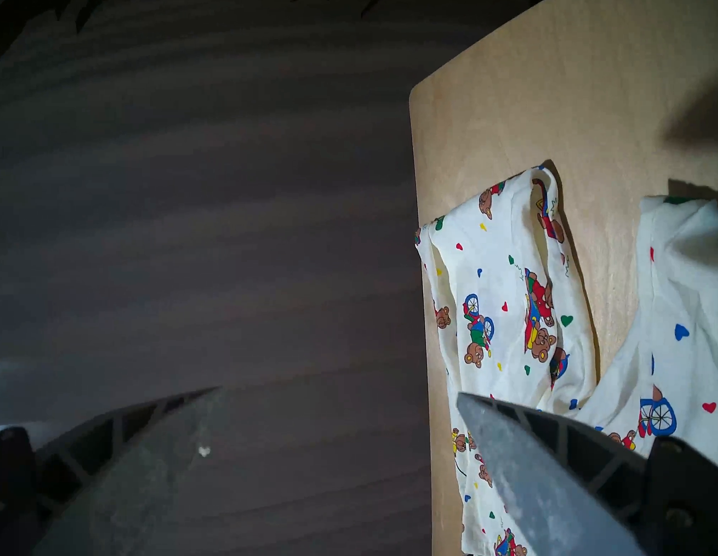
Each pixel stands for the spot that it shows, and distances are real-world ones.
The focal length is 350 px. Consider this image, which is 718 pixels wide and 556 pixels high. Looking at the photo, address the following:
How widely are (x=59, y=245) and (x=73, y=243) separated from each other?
0.042 metres

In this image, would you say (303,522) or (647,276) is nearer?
(647,276)

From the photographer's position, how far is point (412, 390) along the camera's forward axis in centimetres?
114.3

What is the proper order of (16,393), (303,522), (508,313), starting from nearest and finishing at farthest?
(508,313) → (16,393) → (303,522)

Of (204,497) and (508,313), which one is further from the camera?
(204,497)

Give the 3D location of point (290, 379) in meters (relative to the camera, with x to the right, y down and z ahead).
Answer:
(-0.206, 0.309, 1.026)

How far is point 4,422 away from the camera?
812 mm

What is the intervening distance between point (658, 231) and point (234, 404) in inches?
42.08

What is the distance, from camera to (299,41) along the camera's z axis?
0.860 m

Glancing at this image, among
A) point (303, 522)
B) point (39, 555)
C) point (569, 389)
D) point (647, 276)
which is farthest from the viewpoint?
point (303, 522)

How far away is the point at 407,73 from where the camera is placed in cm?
94.9

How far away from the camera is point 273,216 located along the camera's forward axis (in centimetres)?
92.2

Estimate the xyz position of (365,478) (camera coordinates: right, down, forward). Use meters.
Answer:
(0.029, 0.710, 1.159)

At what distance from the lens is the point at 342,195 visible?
962 millimetres

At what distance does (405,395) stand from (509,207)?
0.976m

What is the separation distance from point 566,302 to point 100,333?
3.504ft

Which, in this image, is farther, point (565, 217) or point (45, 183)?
point (45, 183)

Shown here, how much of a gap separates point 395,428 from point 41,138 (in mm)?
1357

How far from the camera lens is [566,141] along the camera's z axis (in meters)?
0.241

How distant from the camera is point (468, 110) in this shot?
344 mm

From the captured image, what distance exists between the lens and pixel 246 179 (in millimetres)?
886

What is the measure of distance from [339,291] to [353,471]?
0.649 meters

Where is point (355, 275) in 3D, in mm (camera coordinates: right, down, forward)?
(-8, -9, 1017)
